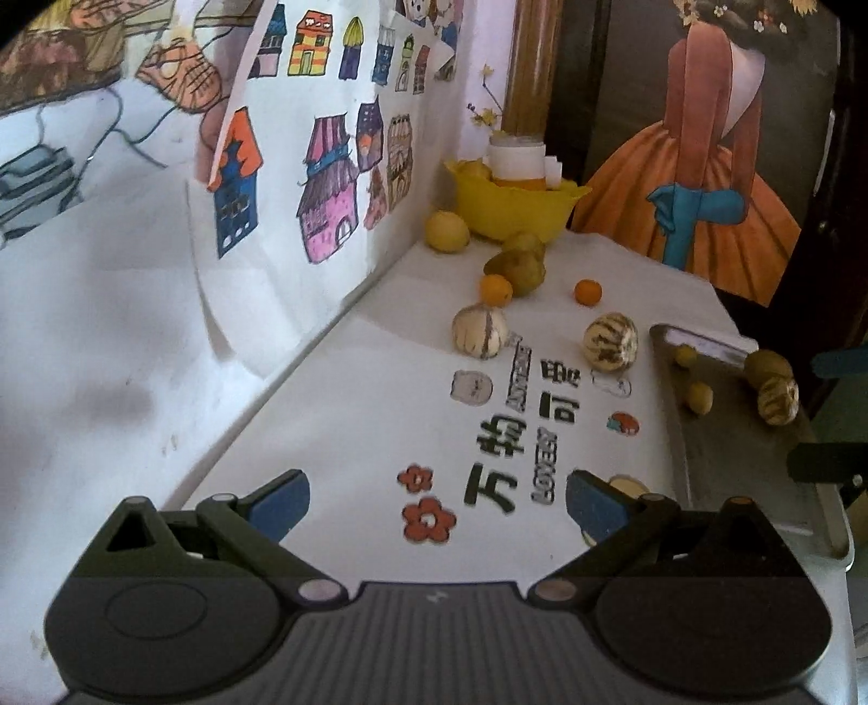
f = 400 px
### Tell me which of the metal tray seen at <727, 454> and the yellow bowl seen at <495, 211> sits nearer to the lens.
the metal tray

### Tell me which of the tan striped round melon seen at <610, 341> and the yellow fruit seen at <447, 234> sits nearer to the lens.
the tan striped round melon

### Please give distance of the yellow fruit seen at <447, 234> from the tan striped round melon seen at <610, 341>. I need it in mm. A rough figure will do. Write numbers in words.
two hundred sixty-seven millimetres

